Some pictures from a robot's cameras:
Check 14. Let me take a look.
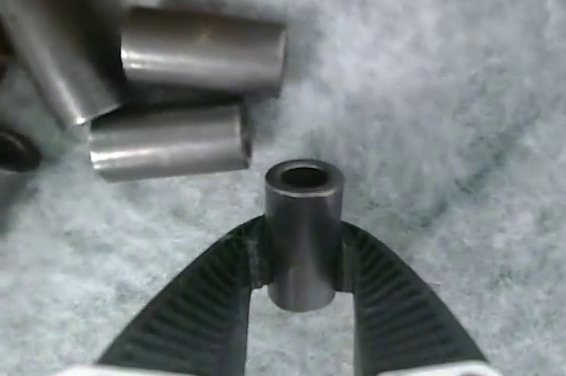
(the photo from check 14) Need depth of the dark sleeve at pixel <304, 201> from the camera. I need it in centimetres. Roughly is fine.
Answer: 10
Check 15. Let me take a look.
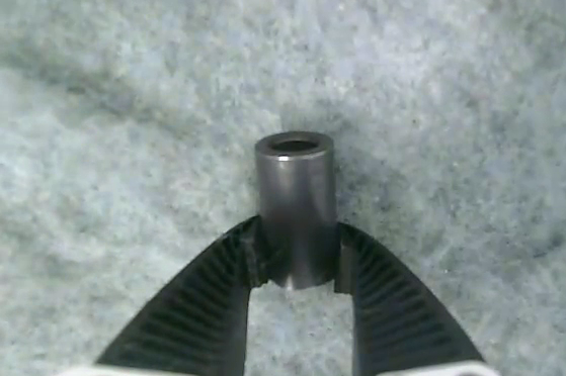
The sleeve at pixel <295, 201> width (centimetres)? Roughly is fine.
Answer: 2
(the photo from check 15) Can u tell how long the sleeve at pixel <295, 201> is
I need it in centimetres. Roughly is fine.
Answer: 4
